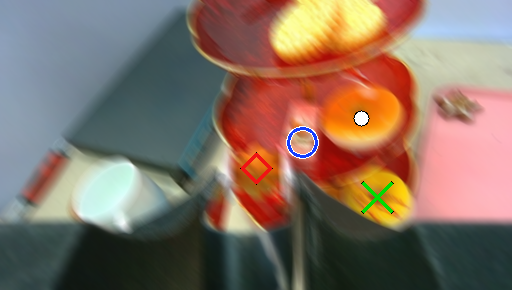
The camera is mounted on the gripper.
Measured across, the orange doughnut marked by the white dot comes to 67 mm.
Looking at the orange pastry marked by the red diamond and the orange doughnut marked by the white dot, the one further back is the orange doughnut.
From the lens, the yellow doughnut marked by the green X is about 276 mm away.
